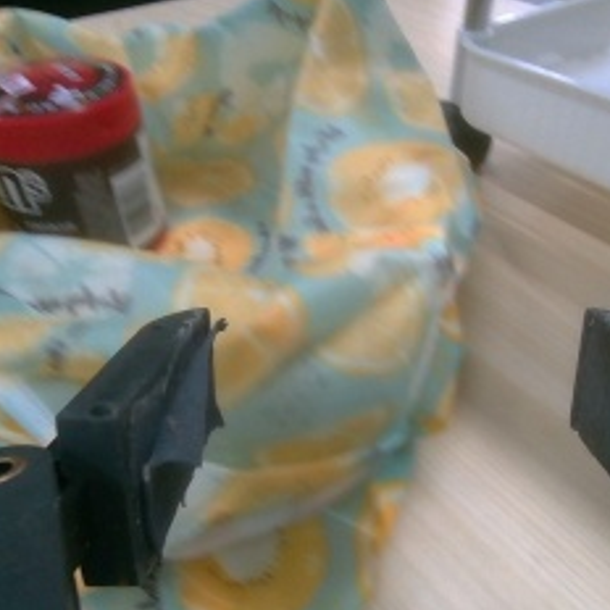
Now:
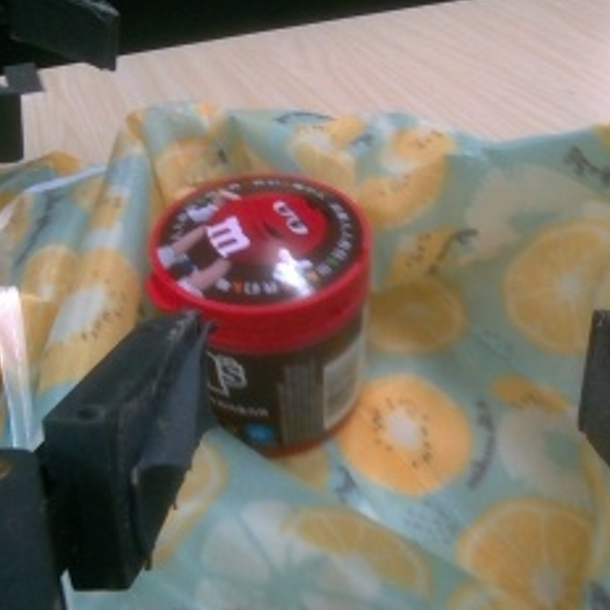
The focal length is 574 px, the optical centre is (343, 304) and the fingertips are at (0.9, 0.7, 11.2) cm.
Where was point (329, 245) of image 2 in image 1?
[95, 81]
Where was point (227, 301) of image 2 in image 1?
[16, 117]
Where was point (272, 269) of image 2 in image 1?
[49, 95]
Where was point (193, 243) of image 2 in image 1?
out of view
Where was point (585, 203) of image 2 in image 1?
[295, 49]
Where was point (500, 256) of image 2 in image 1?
[257, 110]
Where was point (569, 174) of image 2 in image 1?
[275, 25]
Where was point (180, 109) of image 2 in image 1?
out of view
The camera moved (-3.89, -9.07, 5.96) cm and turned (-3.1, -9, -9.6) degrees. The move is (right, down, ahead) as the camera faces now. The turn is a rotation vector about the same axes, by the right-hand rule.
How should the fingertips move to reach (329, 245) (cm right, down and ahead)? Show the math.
In image 1: (95, 81)
Lens distortion: small
Without the rotation = (95, 81) rotated by (3.1, 9, 9.6) degrees = (232, 26)
Shift in y = 26 - 245 = -219 px
Pixels from centre = 26 - 304 = -278 px
Depth = (focal length * move down - pixels from centre * move ahead) / shift = (574 * (-9.07) - (-278) * 5.96) / (-219) = (-5206.18 - (-1656.88)) / (-219) = -3549.3 / (-219) = 16.2 cm
Right of the camera = (x - centre x) * depth / focal length = (329 - 343) * 16.2 / 574 = -0.4 cm
Down from the camera = (y - centre y) * depth / focal length = (245 - 304) * 16.2 / 574 = -1.7 cm
Offset = (right, down, depth) - fingertips = (-0.4, -1.7, 16.2) - (0.9, 0.7, 11.2) = (-1.3, -2.4, 5.0) cm
Is that point where the fingertips would close? no
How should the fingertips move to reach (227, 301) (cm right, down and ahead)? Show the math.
In image 1: (16, 117)
Lens distortion: small
Without the rotation = (16, 117) rotated by (3.1, 9, 9.6) degrees = (156, 54)
Shift in y = 54 - 301 = -247 px
Pixels from centre = 54 - 304 = -250 px
Depth = (focal length * move down - pixels from centre * move ahead) / shift = (574 * (-9.07) - (-250) * 5.96) / (-247) = (-5206.18 - (-1490)) / (-247) = -3716.18 / (-247) = 15.0 cm
Right of the camera = (x - centre x) * depth / focal length = (227 - 343) * 15.0 / 574 = -3.0 cm
Down from the camera = (y - centre y) * depth / focal length = (301 - 304) * 15.0 / 574 = -0.1 cm
Offset = (right, down, depth) - fingertips = (-3.0, -0.1, 15.0) - (0.9, 0.7, 11.2) = (-3.9, -0.8, 3.8) cm
Is that point where the fingertips would close? no
